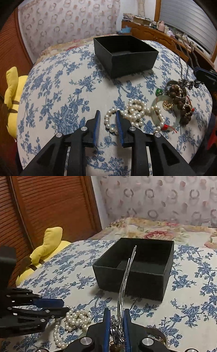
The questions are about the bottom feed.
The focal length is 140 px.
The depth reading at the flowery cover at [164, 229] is 1.23 m.
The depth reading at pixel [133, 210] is 2.13 m.
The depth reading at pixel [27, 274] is 0.60 m.
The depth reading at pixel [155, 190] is 1.80 m.
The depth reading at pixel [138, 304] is 0.24 m.
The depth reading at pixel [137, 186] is 1.88 m.
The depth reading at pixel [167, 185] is 1.68 m.
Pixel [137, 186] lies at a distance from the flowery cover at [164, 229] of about 1.07 m.
